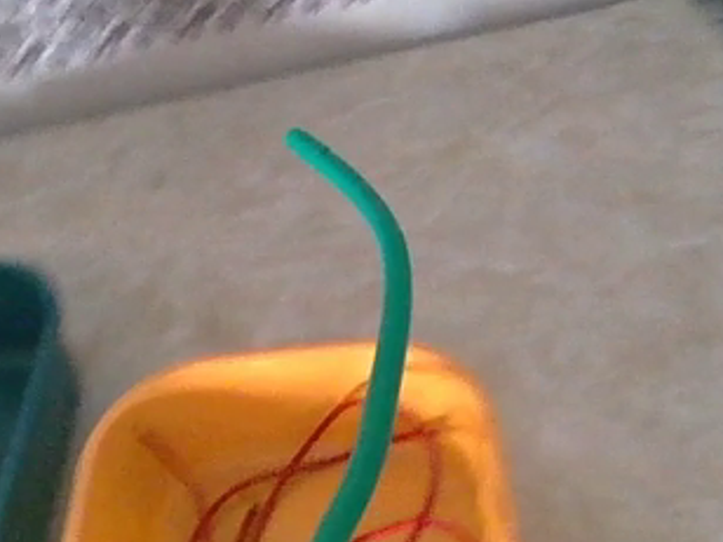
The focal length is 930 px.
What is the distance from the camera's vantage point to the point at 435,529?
388 millimetres

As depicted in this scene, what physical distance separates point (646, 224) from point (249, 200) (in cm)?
22.5

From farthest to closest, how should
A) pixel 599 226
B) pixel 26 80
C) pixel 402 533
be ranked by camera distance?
1. pixel 26 80
2. pixel 599 226
3. pixel 402 533

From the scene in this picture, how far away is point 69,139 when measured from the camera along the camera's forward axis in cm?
62.1

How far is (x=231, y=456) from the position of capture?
41.6 centimetres

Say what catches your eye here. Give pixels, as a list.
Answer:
- green cable [372, 390]

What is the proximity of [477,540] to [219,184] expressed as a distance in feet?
0.931

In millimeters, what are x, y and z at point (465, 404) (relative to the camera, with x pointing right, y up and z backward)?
(41, -53, -369)

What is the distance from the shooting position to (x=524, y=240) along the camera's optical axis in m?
0.502

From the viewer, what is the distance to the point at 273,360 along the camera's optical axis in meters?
0.386

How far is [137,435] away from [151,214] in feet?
0.674

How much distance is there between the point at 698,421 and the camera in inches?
16.30

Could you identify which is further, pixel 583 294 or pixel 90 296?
pixel 90 296

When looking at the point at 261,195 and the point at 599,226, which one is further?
the point at 261,195

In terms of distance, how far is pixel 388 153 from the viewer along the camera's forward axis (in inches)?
22.28

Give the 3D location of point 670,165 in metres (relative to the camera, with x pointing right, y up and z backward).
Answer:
(0.172, 0.059, -0.526)

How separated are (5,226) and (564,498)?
0.374m

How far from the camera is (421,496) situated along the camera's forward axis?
0.402 metres
